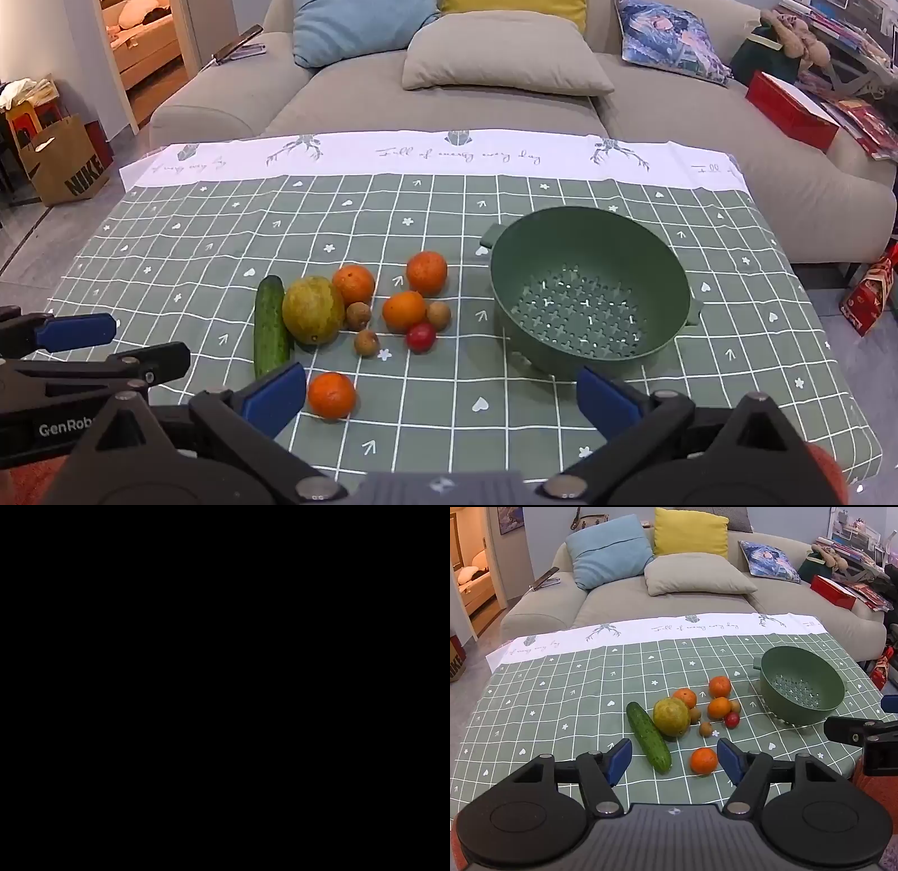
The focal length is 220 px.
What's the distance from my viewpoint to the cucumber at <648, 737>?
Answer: I'd say 35.2 centimetres.
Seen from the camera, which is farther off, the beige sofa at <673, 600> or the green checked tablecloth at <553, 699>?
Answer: the beige sofa
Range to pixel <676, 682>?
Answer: The depth is 48.9 centimetres.
